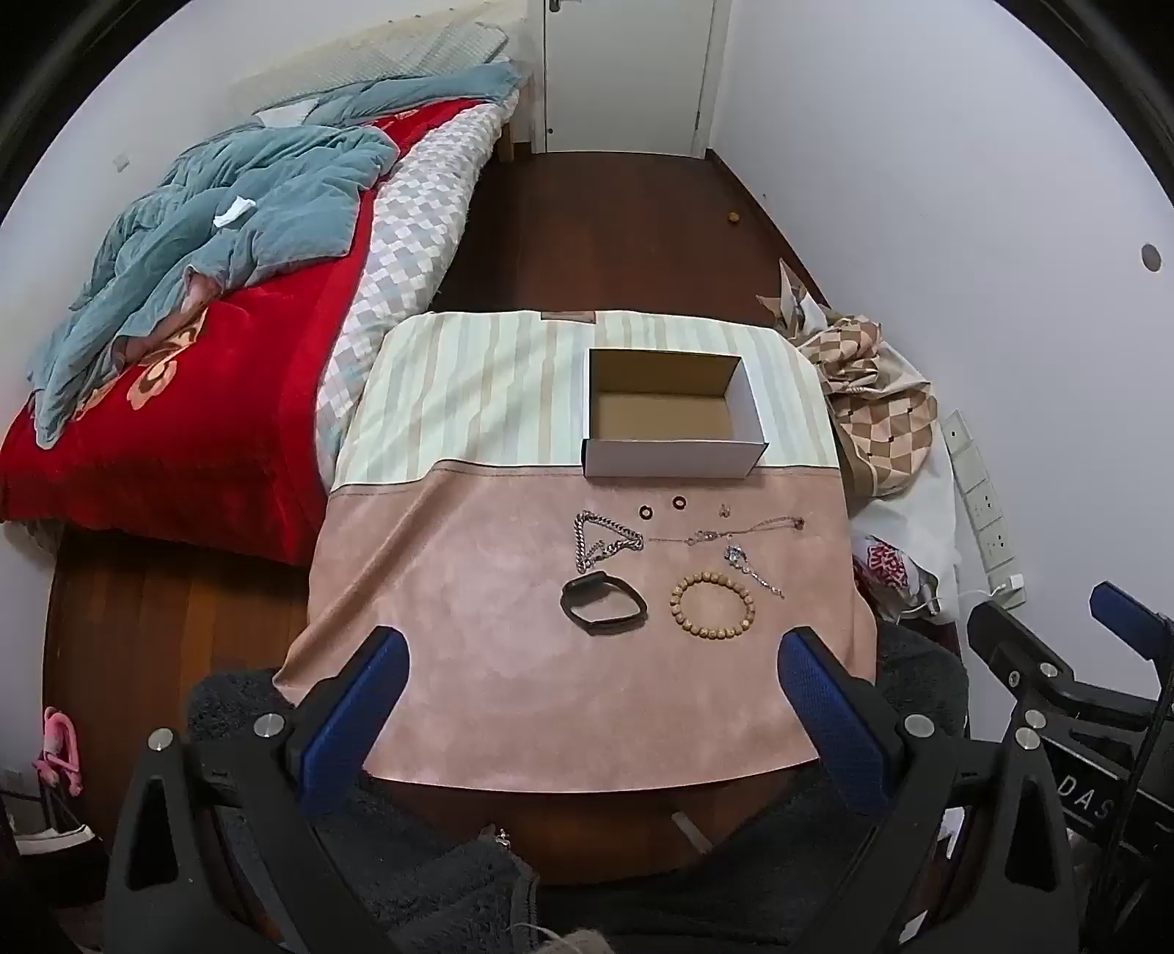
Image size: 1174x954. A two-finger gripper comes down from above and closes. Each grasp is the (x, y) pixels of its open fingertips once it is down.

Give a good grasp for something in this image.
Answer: [[731, 437], [775, 459]]

